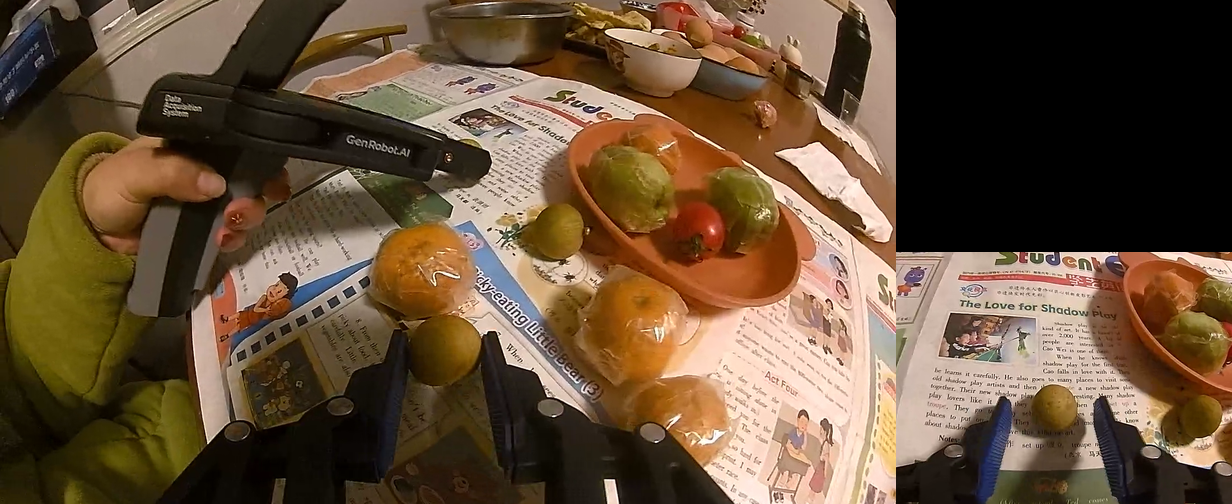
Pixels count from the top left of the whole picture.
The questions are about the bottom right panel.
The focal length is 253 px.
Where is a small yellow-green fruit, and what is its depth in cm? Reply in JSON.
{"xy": [1054, 415], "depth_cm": 11.3}
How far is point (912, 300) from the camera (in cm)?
16.6
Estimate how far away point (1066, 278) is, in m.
0.198
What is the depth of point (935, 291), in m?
0.173
